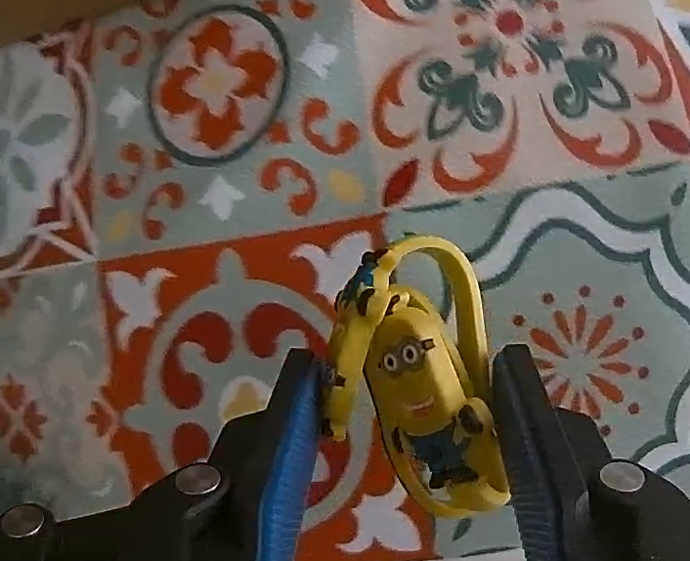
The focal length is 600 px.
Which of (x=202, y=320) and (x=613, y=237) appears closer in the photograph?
(x=613, y=237)

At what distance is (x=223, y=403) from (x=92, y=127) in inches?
3.94

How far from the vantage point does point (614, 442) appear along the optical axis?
5.85 inches

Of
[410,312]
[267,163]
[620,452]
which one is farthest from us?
[267,163]

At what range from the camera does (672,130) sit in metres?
0.148

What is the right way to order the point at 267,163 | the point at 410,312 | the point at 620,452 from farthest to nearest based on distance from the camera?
the point at 267,163 > the point at 620,452 > the point at 410,312

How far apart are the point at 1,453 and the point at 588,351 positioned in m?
0.200

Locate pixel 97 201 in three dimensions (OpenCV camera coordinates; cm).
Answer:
(-8.1, -2.4, 18.4)

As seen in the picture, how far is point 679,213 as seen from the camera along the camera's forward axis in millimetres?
147

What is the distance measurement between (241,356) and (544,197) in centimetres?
9.6

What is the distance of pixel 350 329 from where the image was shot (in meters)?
0.109

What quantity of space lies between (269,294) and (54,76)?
0.379ft

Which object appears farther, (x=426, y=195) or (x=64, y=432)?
(x=64, y=432)

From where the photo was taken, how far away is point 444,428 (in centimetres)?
10.5

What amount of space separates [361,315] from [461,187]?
0.066 m

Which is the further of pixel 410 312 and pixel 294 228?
pixel 294 228

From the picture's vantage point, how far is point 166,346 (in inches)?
6.94

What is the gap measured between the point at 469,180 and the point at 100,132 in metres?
0.121

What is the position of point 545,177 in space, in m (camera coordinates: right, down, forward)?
(0.054, -0.028, 0.156)

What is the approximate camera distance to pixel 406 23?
0.544ft

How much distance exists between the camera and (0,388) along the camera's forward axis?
190mm

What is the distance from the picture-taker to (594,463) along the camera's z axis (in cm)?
7.9

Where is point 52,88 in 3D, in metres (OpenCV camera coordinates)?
(-0.107, -0.065, 0.191)
